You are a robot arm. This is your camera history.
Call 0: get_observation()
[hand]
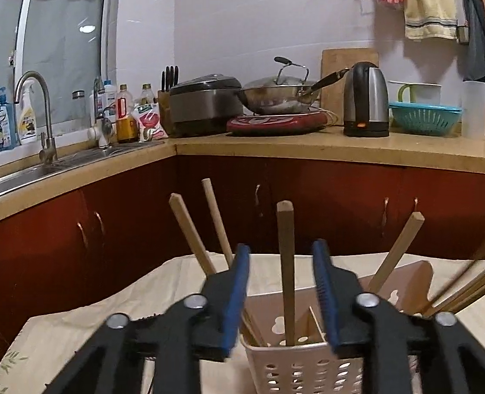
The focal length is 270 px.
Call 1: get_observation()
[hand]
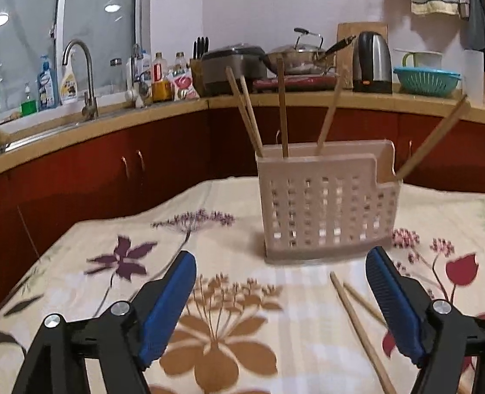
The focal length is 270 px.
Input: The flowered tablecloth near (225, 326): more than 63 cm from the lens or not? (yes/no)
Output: No.
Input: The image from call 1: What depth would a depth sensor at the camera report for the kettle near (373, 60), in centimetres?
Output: Approximately 71.2 cm.
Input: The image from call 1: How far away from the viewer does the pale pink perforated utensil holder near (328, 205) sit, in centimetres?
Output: Approximately 30.0 cm.
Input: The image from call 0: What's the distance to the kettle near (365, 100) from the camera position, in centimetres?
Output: Approximately 65.2 cm.
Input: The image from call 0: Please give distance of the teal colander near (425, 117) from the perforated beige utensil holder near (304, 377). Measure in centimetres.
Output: Approximately 84.2 cm.
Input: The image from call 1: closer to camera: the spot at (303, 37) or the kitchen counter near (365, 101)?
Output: The kitchen counter near (365, 101).
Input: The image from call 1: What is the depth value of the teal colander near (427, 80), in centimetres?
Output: Approximately 71.5 cm.
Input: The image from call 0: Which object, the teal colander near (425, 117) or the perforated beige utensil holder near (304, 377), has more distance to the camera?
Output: The teal colander.
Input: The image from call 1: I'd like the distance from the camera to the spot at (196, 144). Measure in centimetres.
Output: Approximately 102.8 cm.
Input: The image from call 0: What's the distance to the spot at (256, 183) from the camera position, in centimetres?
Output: Approximately 77.0 cm.
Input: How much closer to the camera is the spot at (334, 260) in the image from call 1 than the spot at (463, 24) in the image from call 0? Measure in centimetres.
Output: 25.5 cm.
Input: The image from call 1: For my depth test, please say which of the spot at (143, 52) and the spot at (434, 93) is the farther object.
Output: The spot at (143, 52).
